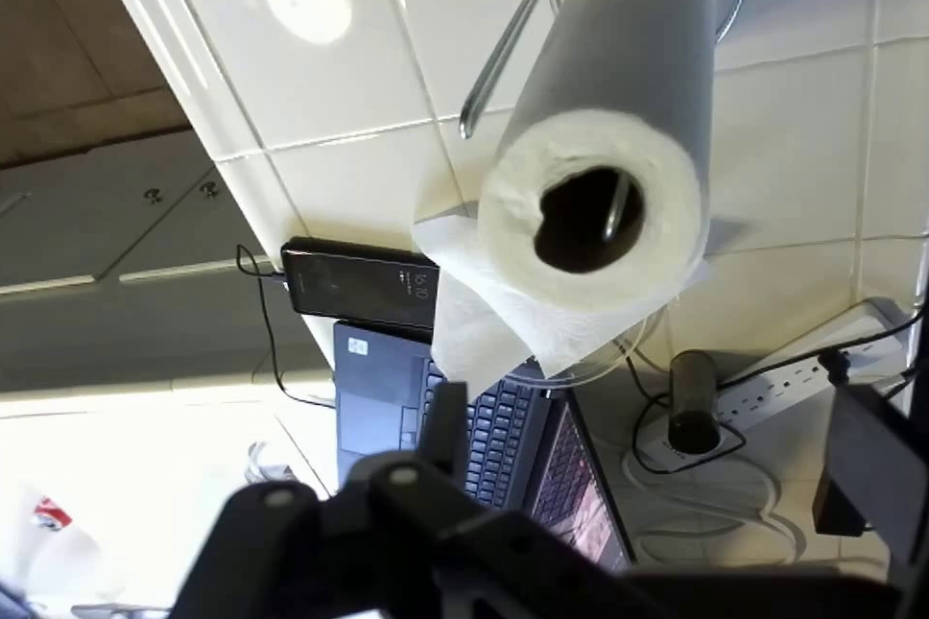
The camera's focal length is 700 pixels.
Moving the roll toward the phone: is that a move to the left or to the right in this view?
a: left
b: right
a
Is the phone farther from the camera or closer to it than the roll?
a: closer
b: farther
b
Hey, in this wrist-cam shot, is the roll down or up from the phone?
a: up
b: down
a
